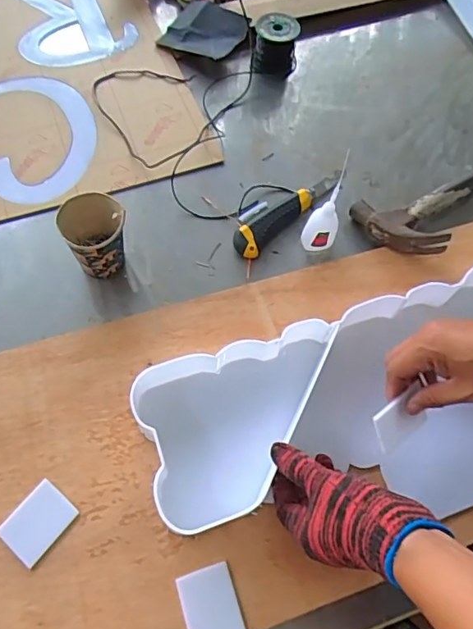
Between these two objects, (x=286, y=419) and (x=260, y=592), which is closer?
(x=260, y=592)

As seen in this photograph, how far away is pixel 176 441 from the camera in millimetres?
536

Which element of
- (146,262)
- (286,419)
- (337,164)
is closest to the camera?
(286,419)

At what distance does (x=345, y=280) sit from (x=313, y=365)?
0.122 m

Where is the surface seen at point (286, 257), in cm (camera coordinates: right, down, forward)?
(6.6, -7.7, 66.1)

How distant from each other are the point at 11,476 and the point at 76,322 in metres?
0.185

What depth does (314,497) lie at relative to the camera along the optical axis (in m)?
0.436

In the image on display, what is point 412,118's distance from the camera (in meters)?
0.802

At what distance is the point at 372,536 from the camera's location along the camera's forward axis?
0.385 m

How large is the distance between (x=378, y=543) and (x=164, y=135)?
59.0 centimetres

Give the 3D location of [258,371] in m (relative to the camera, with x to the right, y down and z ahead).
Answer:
(0.024, 0.065, 0.573)

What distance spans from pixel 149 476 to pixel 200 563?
0.307ft

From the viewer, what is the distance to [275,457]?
1.542ft

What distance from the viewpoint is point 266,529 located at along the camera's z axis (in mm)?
500

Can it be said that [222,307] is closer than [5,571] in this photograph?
No

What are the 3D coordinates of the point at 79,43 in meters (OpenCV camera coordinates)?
(-0.270, -0.467, 0.808)

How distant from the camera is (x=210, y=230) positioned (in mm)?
663

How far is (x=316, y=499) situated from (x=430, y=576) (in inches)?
4.17

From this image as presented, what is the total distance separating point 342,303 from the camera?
0.620m

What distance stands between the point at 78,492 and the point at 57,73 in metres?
0.645

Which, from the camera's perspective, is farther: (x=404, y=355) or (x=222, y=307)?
(x=222, y=307)

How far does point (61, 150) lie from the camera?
0.705 meters

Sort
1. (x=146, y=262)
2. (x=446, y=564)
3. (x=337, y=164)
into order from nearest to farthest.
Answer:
(x=446, y=564)
(x=146, y=262)
(x=337, y=164)
